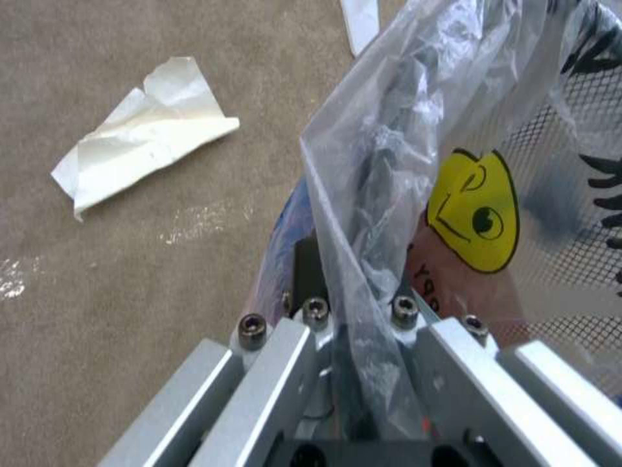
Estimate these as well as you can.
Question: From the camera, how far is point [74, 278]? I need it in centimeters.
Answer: 40.8

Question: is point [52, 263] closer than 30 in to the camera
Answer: yes

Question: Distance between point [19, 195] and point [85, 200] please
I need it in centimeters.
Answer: 9.5

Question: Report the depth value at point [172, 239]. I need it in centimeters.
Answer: 46.1

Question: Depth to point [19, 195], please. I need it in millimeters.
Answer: 426

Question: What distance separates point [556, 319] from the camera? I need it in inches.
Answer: 7.6

